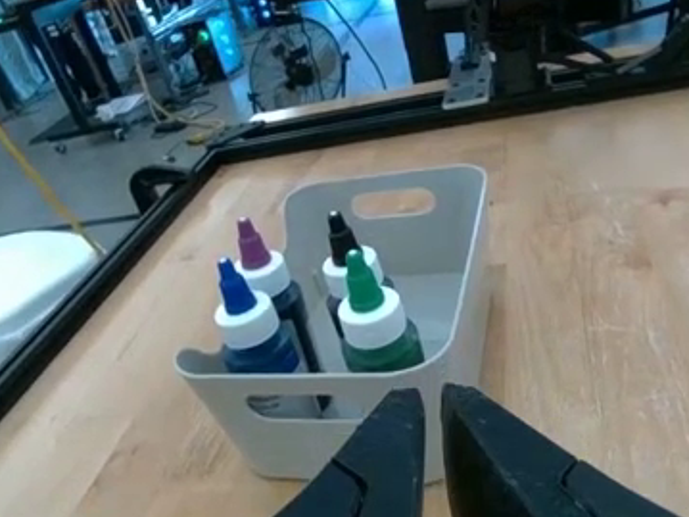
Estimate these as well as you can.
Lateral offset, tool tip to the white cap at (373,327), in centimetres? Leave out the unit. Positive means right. -0.8
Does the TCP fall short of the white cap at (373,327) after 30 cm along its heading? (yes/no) no
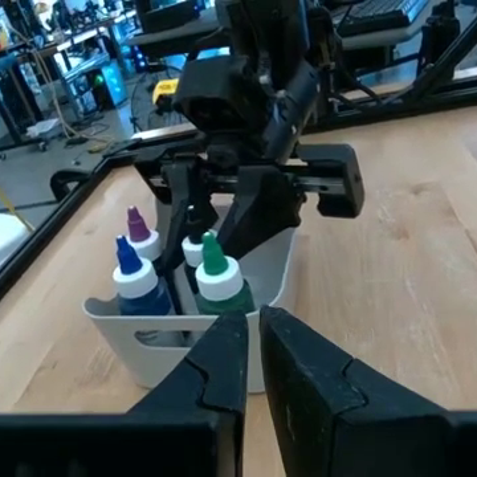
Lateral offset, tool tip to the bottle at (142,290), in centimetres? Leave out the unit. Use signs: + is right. -5.4
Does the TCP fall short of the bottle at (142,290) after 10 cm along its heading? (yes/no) yes
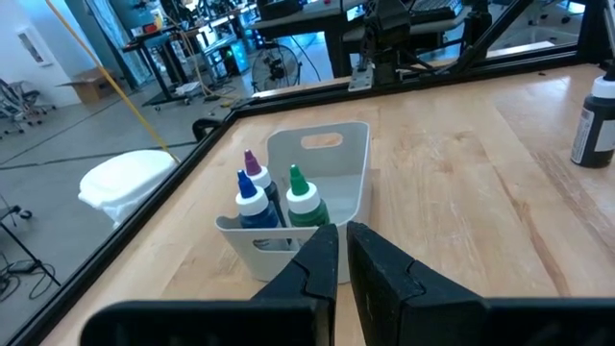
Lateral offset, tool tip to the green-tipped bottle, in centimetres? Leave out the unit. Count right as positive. -1.2
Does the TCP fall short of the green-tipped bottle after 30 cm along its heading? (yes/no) no
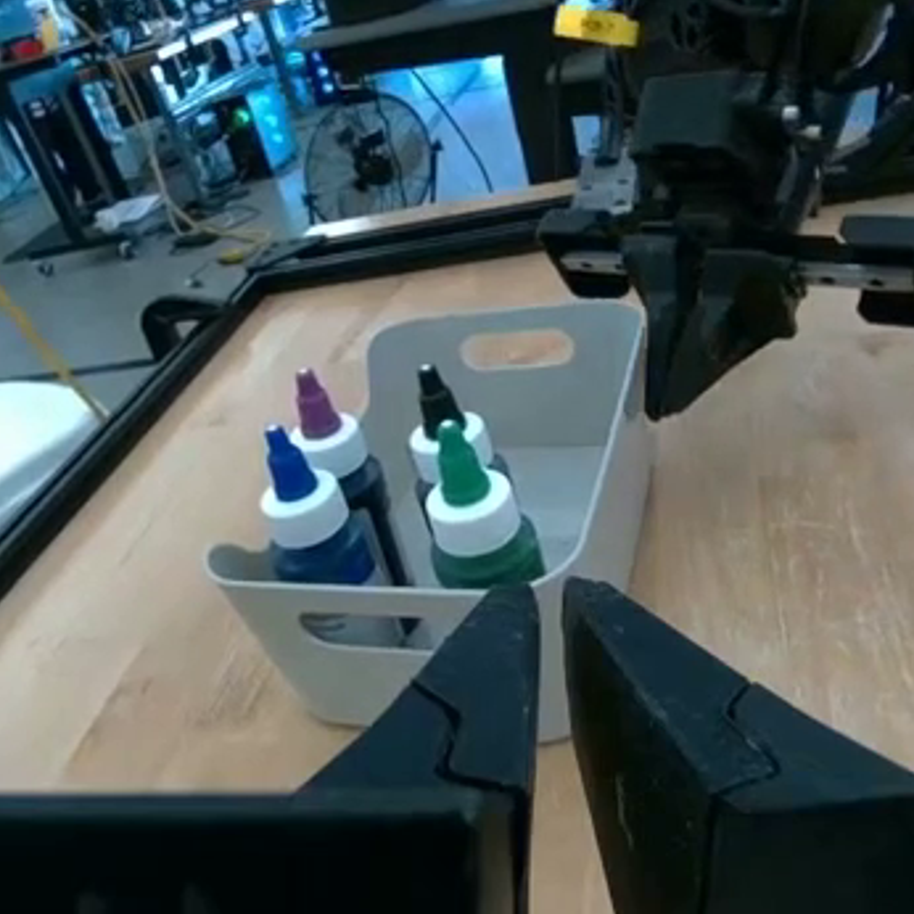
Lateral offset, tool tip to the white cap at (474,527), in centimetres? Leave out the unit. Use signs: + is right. -0.7
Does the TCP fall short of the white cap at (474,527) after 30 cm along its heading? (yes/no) no
